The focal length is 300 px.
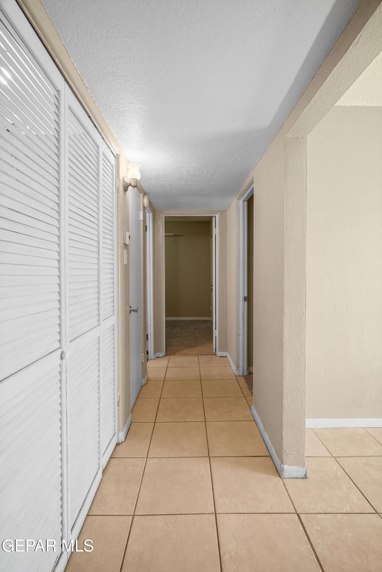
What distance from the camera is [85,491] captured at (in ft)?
5.01

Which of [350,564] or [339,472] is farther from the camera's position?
[339,472]

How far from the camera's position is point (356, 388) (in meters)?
2.45

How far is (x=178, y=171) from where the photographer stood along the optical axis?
271 centimetres

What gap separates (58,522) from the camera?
3.93 ft

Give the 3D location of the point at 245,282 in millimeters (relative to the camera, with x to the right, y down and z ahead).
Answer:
(658, -40, 3592)

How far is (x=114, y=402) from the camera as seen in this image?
210 centimetres

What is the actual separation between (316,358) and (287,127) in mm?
1742

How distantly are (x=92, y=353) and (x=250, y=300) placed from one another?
2.46 metres

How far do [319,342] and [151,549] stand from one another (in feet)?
5.89

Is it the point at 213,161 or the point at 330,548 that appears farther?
the point at 213,161

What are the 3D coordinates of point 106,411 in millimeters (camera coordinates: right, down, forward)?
(-540, 803, 1905)

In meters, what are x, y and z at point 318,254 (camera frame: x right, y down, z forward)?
(1.02, -0.25, 2.40)

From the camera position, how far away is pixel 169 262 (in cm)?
744

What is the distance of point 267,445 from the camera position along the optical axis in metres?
2.14

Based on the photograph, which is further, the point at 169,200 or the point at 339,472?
the point at 169,200

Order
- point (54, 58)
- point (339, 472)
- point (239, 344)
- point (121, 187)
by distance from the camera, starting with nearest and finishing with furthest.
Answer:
point (54, 58) → point (339, 472) → point (121, 187) → point (239, 344)

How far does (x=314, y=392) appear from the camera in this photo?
2.45 meters

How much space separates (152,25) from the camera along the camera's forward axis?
1.08 metres

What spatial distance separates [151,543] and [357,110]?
3092 millimetres

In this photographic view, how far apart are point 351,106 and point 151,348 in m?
3.54

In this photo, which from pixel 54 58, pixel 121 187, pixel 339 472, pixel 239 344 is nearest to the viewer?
pixel 54 58

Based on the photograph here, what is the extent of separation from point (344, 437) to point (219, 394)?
1.19m
